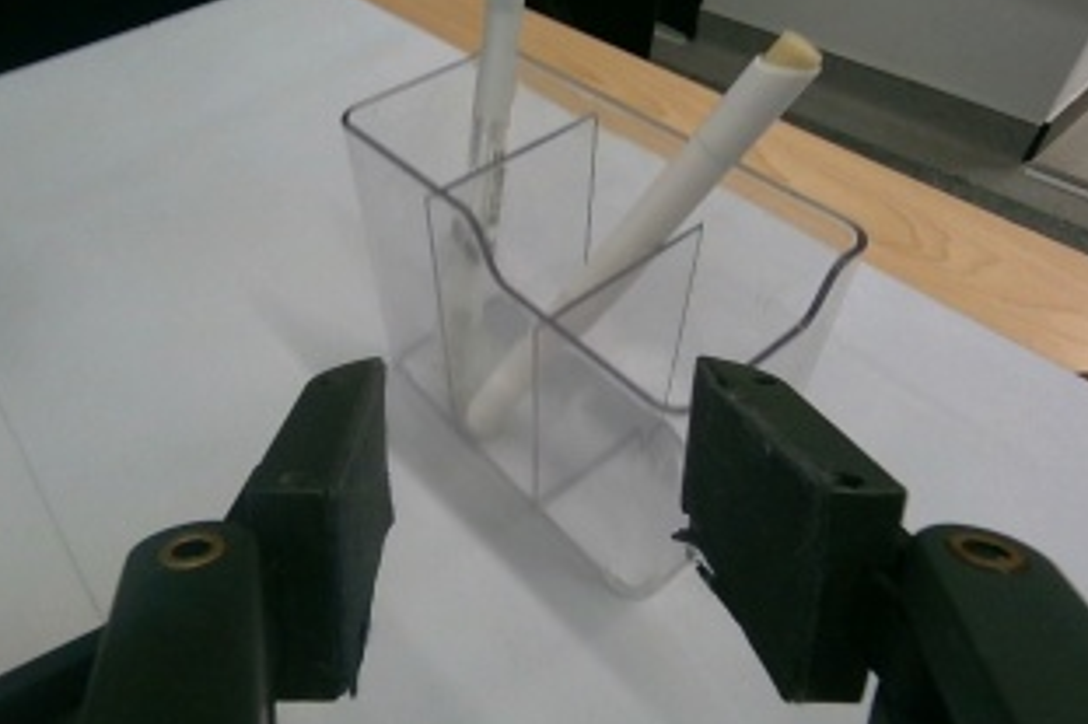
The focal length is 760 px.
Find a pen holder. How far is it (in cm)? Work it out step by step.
Position in the image: (725, 313)
Edges: (473, 443), (643, 117)
Span in the image = √((643 - 473)² + (443 - 117)²) = 368 px
Real span ≈ 11.0 cm
Distance from the camera = focal length · real span / span in the image = 760 · 11.0 / 368 = 22.7 cm
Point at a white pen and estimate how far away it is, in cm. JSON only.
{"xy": [785, 71], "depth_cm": 16.0}
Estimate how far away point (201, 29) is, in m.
0.488
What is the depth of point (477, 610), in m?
0.218
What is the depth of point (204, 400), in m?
0.278
